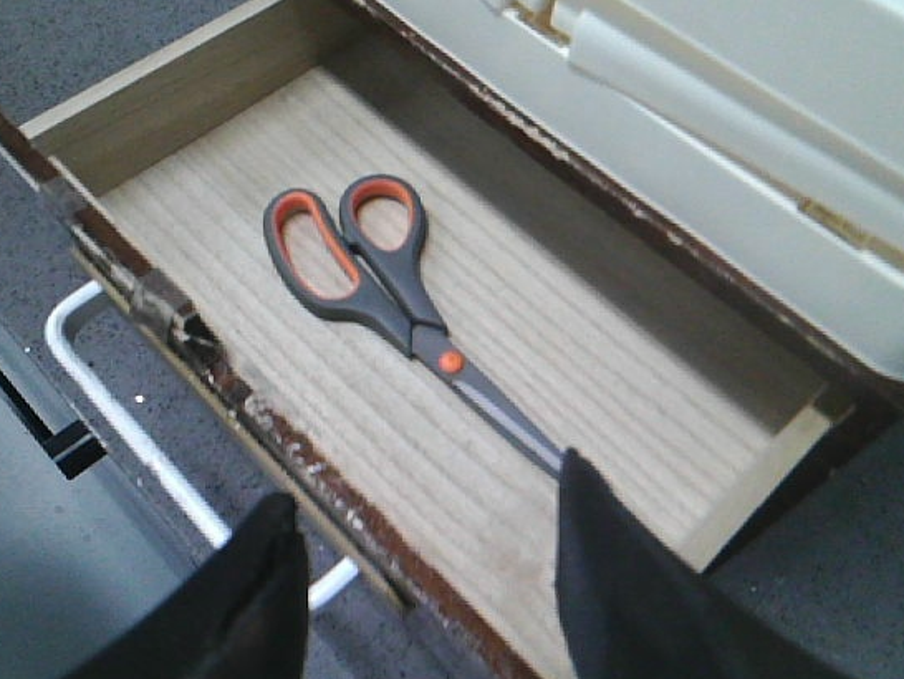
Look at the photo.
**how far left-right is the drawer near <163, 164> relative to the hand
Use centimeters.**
left by 13.3

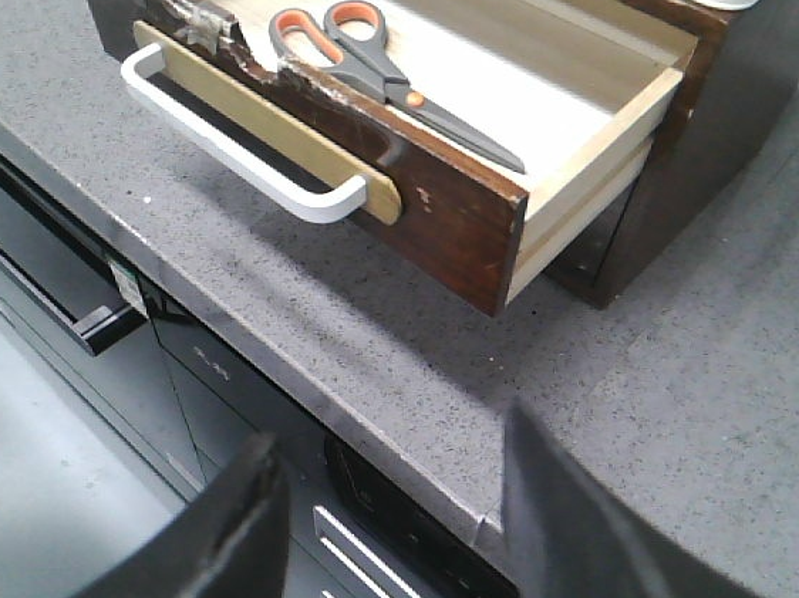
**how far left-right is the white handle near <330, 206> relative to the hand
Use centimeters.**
left by 3.0

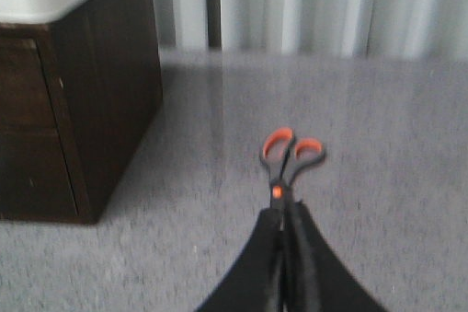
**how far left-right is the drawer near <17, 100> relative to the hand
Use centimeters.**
left by 20.8

